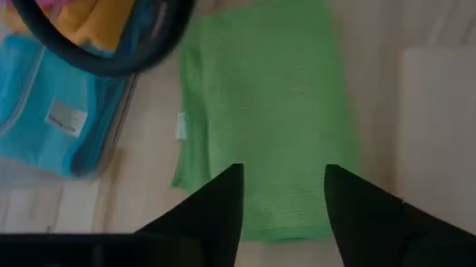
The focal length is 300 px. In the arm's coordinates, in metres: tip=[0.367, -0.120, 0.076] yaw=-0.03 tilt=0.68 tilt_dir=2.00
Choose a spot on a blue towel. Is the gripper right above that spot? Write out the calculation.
Blue towel: pixel (55, 137)
Where the gripper would land: (324, 191)
Gap right in the picture ≈ -0.207 m
Gap up in the picture ≈ 0.045 m
Picture right, in the arm's axes = (cos(yaw), sin(yaw)) = (cos(-0.03), sin(-0.03)) = (1.000, -0.030)
Picture up, in the arm's axes = (-sin(yaw), cos(yaw)) = (0.030, 1.000)
Move = gap right × picture right + gap up × picture up = -0.207 × (1.000, -0.030) + 0.045 × (0.030, 1.000) = (-0.206, 0.051) m
Target = tip + move = (0.367, -0.120) + (-0.206, 0.051) = (0.161, -0.069) m
Distance to move = √((-0.206)² + 0.051²) = 0.212 m
Lined up (within 0.02 m)? 0.212 ≥ 0.02, so no
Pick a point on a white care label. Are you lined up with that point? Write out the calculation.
White care label: pixel (67, 118)
Where the gripper would land: (324, 191)
Gap right in the picture ≈ -0.197 m
Gap up in the picture ≈ 0.059 m
Picture right, in the arm's axes = (cos(yaw), sin(yaw)) = (cos(-0.03), sin(-0.03)) = (1.000, -0.030)
Picture up, in the arm's axes = (-sin(yaw), cos(yaw)) = (0.030, 1.000)
Move = gap right × picture right + gap up × picture up = -0.197 × (1.000, -0.030) + 0.059 × (0.030, 1.000) = (-0.195, 0.065) m
Target = tip + move = (0.367, -0.120) + (-0.195, 0.065) = (0.172, -0.055) m
Distance to move = √((-0.195)² + 0.065²) = 0.206 m
Lined up (within 0.02 m)? 0.206 ≥ 0.02, so no
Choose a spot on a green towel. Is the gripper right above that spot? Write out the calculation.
Green towel: pixel (270, 122)
Where the gripper would land: (324, 191)
Gap right in the picture ≈ -0.028 m
Gap up in the picture ≈ 0.043 m
Picture right, in the arm's axes = (cos(yaw), sin(yaw)) = (cos(-0.03), sin(-0.03)) = (1.000, -0.030)
Picture up, in the arm's axes = (-sin(yaw), cos(yaw)) = (0.030, 1.000)
Move = gap right × picture right + gap up × picture up = -0.028 × (1.000, -0.030) + 0.043 × (0.030, 1.000) = (-0.027, 0.044) m
Target = tip + move = (0.367, -0.120) + (-0.027, 0.044) = (0.340, -0.076) m
Distance to move = √((-0.027)² + 0.044²) = 0.052 m
Lined up (within 0.02 m)? 0.052 ≥ 0.02, so no
